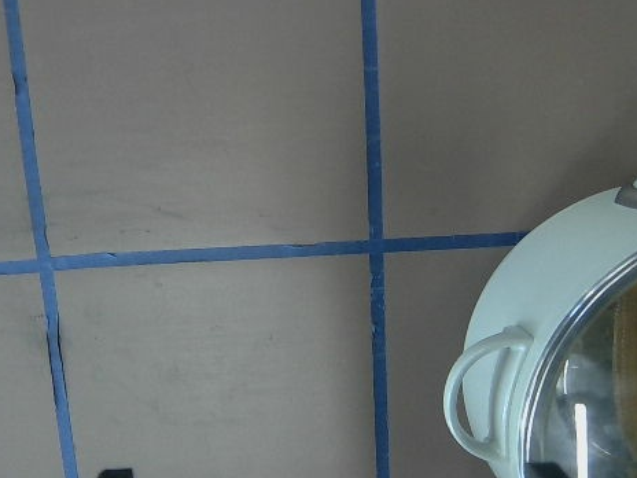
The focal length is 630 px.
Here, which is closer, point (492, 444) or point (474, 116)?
point (492, 444)

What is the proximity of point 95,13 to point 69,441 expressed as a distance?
312 mm

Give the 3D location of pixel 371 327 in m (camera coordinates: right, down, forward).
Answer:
(0.038, 0.064, 0.459)

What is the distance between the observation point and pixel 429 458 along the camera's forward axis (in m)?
0.48

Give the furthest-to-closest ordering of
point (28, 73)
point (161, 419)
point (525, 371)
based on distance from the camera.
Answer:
point (161, 419) → point (28, 73) → point (525, 371)

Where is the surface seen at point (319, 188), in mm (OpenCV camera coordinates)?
(0, -35, 441)

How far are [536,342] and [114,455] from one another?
321 mm

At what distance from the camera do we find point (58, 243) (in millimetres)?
444

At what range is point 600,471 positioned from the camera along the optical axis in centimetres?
42.7

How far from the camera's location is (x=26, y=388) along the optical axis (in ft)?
1.52

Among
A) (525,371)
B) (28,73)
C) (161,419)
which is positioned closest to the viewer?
(525,371)

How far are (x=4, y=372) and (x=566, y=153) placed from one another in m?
0.43

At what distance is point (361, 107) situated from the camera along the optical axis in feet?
1.42

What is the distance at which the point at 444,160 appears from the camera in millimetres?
440

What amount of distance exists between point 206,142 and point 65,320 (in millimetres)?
168

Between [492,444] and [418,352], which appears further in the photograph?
[418,352]

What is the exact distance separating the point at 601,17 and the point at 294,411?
340mm

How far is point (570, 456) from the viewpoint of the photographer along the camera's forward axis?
42.7 centimetres

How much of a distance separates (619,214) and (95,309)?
34.7 cm

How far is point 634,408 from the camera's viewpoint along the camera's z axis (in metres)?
0.43

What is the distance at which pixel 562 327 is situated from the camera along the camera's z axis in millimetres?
322

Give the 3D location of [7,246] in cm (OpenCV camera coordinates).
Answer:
(-22.4, 0.5, 44.4)
